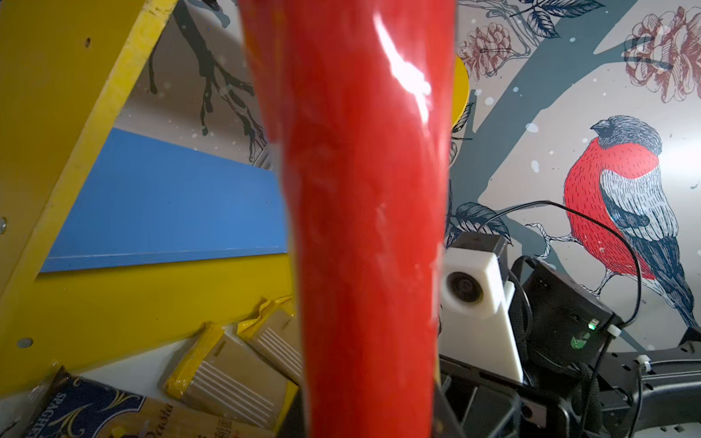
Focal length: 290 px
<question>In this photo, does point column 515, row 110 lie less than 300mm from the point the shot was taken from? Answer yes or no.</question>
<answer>no</answer>
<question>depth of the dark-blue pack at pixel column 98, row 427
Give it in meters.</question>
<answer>0.258m</answer>
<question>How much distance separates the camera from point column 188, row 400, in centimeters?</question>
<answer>33.4cm</answer>
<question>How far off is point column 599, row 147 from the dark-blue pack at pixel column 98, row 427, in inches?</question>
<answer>31.6in</answer>
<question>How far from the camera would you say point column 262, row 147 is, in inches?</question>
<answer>33.3in</answer>
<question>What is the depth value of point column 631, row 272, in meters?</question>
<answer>0.544m</answer>
